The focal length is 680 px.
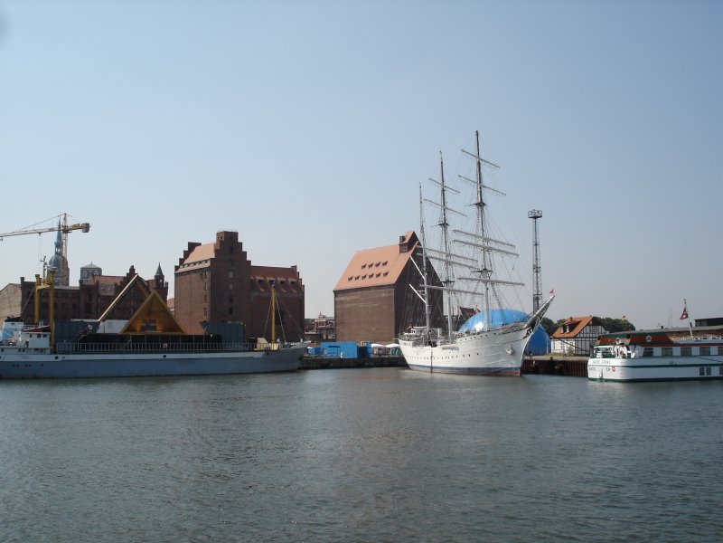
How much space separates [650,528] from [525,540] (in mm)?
3996

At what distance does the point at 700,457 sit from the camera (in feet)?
96.5

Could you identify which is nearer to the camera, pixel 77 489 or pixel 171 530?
pixel 171 530

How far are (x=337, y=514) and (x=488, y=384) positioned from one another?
5104 cm

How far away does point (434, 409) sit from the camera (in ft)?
155

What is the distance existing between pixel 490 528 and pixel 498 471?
7169 millimetres

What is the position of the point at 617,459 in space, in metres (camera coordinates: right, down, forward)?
(10.95, 8.01, 29.06)

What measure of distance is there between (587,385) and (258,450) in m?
44.1

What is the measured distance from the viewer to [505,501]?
22.7 m

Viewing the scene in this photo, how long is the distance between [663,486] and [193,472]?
17974 millimetres

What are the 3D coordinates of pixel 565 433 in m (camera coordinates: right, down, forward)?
(10.74, 8.50, 35.84)

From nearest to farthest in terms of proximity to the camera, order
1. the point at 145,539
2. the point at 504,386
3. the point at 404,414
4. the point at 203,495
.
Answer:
the point at 145,539
the point at 203,495
the point at 404,414
the point at 504,386

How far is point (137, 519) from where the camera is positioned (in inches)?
840

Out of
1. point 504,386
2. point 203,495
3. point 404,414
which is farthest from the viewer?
point 504,386

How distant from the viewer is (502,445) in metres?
32.4

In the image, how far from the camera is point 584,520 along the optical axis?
20.7m

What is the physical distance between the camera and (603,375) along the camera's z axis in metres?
70.6

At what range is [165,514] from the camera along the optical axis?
2184 centimetres

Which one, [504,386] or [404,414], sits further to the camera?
[504,386]

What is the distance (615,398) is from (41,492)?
138 feet

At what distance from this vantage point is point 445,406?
48.9m

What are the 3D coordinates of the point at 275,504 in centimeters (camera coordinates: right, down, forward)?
(-290, 782, 2286)
